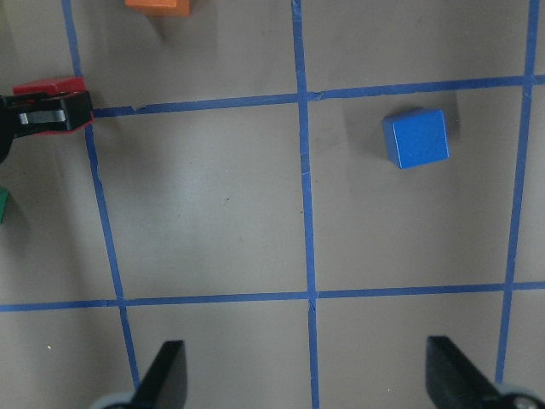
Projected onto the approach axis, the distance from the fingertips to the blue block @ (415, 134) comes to 24 centimetres.
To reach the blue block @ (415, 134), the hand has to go right.
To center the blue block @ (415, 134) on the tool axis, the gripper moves 12 centimetres to the right and 10 centimetres up.
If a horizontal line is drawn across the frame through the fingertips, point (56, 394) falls below it.
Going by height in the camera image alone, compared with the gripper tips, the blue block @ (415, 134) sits higher.
